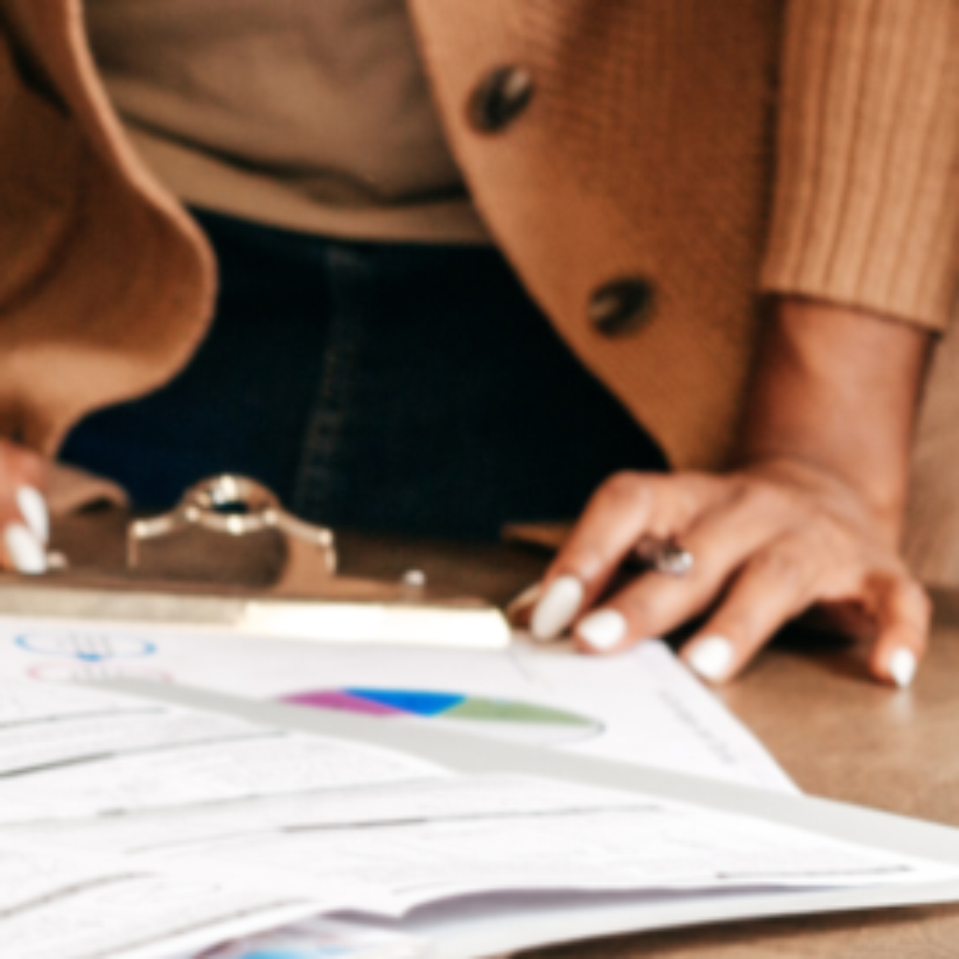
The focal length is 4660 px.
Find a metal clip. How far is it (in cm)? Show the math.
Pixel: (236, 523)
Opposite edges: (131, 519), (334, 537)
Apparent size = sqrt((334 - 131)**2 + (537 - 519)**2) = 204 px
Physical size ~ 5.8 cm
Depth = focal length * physical size / apparent size = 4660 * 5.8 / 204 = 132.5 cm
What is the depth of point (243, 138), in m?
1.511
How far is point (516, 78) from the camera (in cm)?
142.4
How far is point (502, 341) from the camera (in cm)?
148.3
